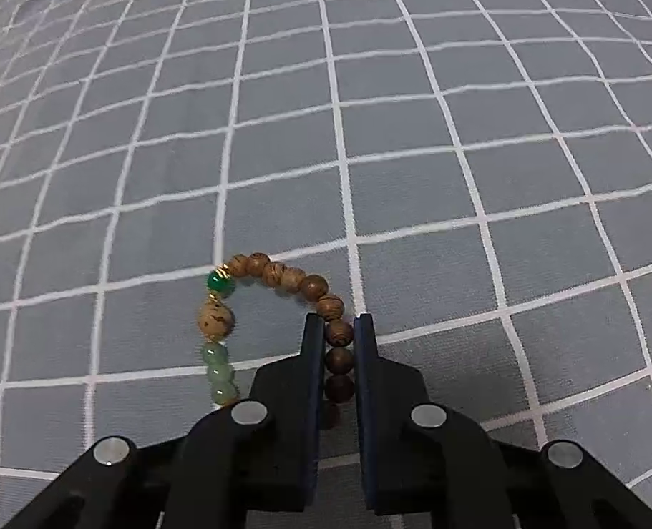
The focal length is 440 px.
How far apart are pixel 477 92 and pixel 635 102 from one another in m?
0.090

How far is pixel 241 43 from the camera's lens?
22.7cm

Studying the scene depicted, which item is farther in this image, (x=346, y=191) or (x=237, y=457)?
(x=346, y=191)

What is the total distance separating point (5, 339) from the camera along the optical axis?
0.150 metres

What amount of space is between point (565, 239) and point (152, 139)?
186mm

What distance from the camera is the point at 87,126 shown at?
206 millimetres

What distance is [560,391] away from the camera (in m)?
0.124

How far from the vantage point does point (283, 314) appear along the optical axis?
14.5 centimetres

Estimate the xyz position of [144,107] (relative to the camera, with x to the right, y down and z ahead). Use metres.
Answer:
(-0.096, -0.080, 0.207)

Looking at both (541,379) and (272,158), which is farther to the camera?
(272,158)

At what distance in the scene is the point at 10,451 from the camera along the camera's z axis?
12.7cm

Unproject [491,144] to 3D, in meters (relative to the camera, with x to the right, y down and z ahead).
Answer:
(0.070, -0.050, 0.173)

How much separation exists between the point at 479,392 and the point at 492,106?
0.129 m

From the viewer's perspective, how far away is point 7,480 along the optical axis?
4.78 inches

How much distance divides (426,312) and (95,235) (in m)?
0.136

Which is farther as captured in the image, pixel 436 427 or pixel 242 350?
pixel 242 350

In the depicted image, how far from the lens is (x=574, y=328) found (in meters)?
0.133

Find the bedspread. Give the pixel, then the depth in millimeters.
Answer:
[401,76], 199 millimeters
